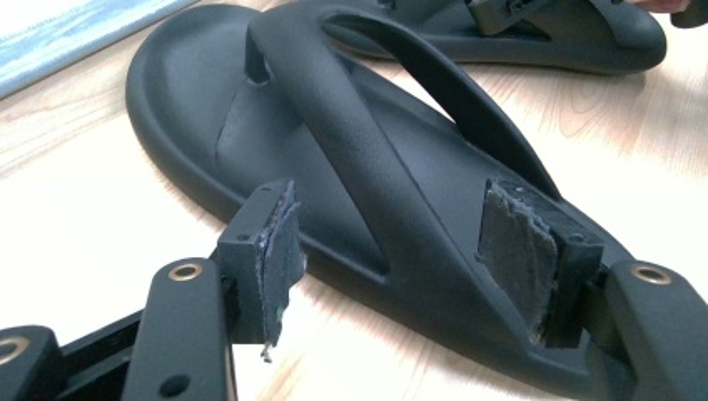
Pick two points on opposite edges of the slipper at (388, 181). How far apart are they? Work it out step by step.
True size ≈ 11.4 cm
Opposite edges: (327, 283), (457, 67)
Size in the image = sqrt((457 - 327)^2 + (283 - 67)^2) = 252 px
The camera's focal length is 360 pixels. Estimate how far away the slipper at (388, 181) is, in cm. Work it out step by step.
Depth = focal length * true size / size in the image = 360 * 11.4 / 252 = 16.3 cm
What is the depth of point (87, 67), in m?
0.186
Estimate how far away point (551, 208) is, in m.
0.087
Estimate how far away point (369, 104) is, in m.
0.184
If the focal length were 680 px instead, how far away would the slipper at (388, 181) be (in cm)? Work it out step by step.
Depth = focal length * true size / size in the image = 680 * 11.4 / 252 = 30.8 cm
